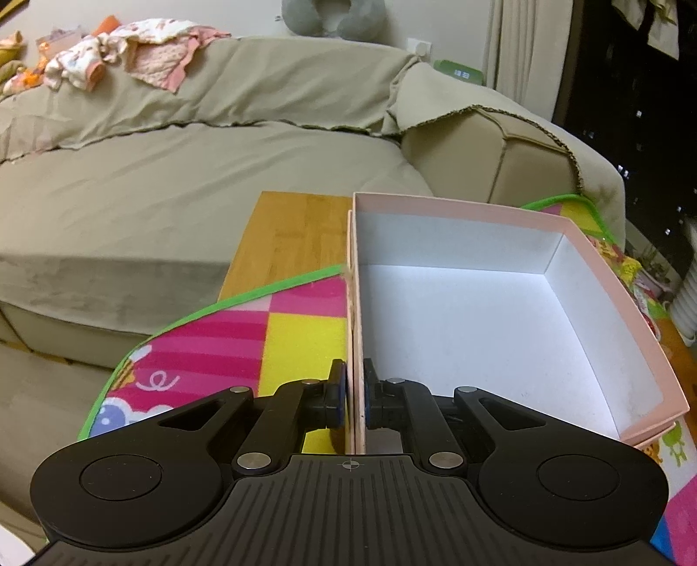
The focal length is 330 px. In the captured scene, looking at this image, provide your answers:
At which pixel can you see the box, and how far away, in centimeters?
(479, 322), 22.1 centimeters

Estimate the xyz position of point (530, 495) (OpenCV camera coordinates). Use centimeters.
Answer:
(3.4, 3.9, 4.5)

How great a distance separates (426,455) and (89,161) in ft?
3.08

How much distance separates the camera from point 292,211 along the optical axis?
0.35 m

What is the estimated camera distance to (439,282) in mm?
243

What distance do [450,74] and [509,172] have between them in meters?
0.64

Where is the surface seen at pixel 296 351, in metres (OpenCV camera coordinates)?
(-0.033, 0.040, 0.202)

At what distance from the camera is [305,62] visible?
2.464 feet

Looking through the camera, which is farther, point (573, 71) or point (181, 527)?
point (573, 71)

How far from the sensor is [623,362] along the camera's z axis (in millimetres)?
164

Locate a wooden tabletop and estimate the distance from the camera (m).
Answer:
(288, 235), 0.313 m

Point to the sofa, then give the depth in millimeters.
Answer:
(174, 174), 535 millimeters

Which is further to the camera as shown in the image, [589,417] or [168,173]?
[168,173]

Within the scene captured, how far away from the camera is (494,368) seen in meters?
0.20

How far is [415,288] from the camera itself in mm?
236

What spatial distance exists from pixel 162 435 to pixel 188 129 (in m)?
0.92

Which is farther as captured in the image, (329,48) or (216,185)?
(329,48)

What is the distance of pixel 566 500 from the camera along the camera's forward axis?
1.63 inches

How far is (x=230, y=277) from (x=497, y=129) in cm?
37.5

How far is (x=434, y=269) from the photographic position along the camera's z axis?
253 millimetres
